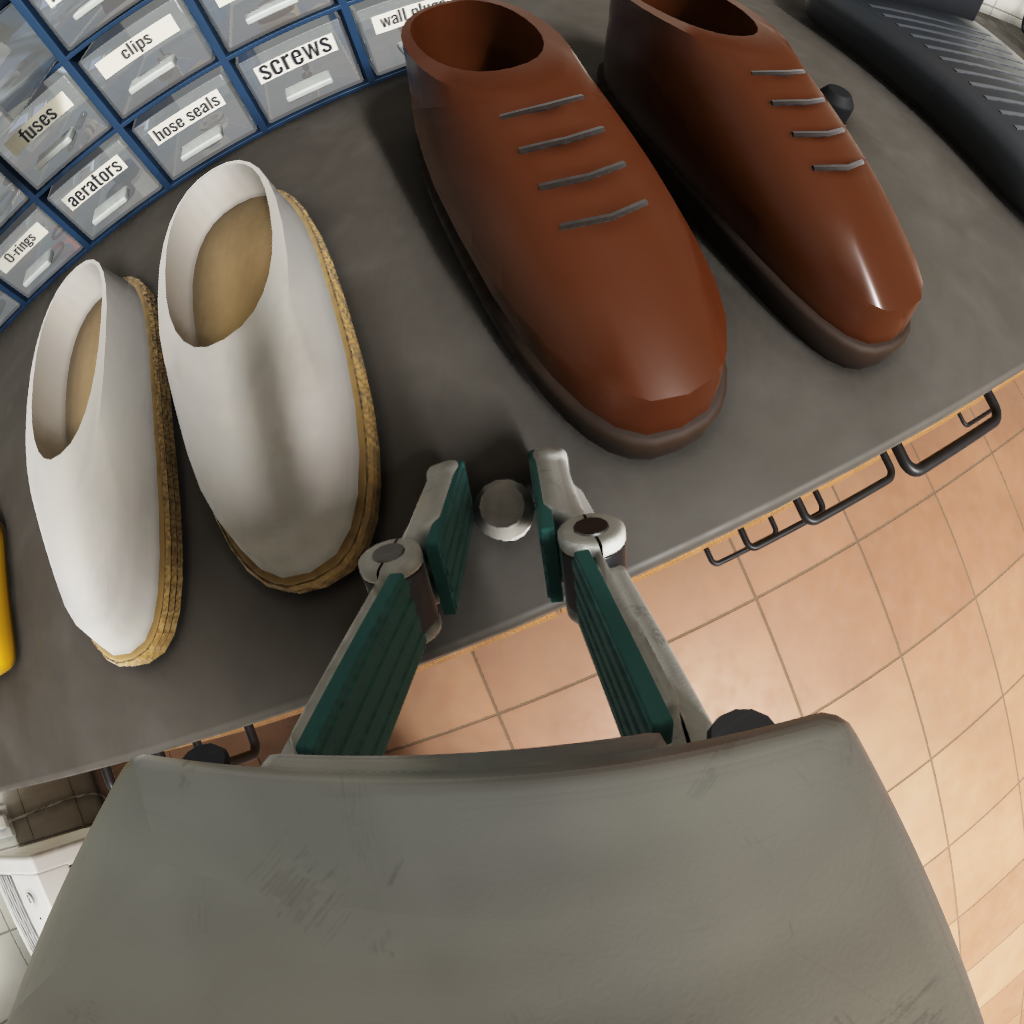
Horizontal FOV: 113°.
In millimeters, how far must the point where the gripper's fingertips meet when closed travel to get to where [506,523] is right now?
9

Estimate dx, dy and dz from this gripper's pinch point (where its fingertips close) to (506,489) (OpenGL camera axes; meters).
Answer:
(0.002, 0.006, -0.009)

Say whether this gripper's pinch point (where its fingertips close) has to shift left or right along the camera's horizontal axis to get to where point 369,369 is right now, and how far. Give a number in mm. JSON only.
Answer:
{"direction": "left", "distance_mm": 62}

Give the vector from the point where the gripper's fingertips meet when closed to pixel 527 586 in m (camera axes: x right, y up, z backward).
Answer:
(0.010, -0.031, -0.028)

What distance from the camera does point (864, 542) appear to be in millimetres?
1013

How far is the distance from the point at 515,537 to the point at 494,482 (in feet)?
0.083

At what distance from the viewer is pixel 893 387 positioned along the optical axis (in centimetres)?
20.2

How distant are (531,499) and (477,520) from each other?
0.021m

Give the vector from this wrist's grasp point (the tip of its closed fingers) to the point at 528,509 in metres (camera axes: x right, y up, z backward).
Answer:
(0.010, -0.001, -0.009)

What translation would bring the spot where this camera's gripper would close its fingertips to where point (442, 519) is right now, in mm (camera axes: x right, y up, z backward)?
(-15, -4, 28)

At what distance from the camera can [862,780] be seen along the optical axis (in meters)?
0.039

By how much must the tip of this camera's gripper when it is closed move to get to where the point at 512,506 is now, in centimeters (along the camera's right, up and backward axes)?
(0.4, 0.0, -0.7)

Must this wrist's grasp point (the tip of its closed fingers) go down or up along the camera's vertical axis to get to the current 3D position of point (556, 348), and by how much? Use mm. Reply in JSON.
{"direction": "up", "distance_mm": 56}

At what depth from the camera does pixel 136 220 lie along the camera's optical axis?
289 millimetres

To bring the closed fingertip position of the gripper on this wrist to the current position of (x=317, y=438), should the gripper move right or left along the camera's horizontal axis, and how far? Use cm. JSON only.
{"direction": "left", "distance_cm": 6.9}

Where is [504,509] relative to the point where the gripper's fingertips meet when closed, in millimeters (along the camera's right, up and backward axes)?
(1, -1, -7)

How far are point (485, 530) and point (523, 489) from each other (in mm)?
20

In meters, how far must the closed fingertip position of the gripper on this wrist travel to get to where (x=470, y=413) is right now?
0.063

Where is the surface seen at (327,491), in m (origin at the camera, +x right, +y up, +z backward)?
(-0.069, 0.008, -0.185)

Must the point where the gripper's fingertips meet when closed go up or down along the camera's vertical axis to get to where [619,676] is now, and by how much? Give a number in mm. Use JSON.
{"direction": "down", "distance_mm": 31}
